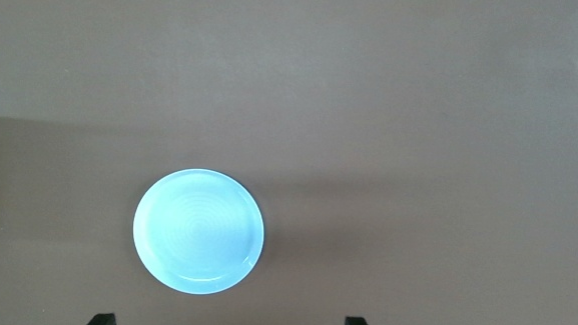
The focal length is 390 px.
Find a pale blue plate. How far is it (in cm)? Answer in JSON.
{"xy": [198, 226], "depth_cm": 56.4}
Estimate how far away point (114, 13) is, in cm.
51.6
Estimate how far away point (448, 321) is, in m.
0.59
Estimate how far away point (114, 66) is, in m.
0.53
